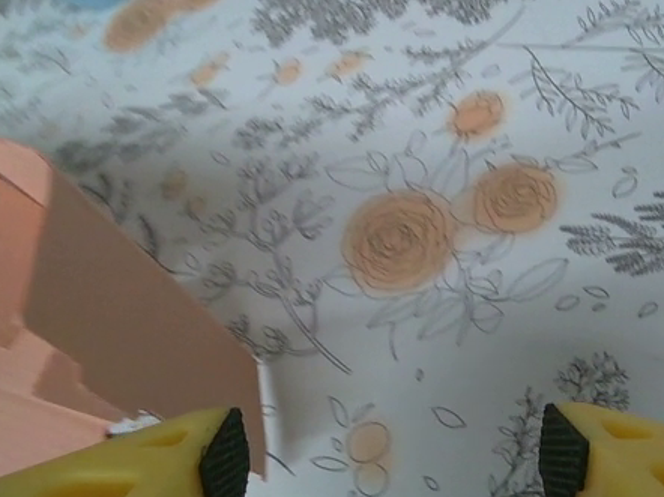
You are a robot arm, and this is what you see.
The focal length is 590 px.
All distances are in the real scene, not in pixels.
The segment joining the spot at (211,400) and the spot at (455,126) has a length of 13 cm.
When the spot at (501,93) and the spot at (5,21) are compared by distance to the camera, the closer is the spot at (501,93).
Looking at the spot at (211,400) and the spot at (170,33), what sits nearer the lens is the spot at (211,400).
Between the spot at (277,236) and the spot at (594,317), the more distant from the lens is the spot at (277,236).
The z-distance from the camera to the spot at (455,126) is 21 cm.
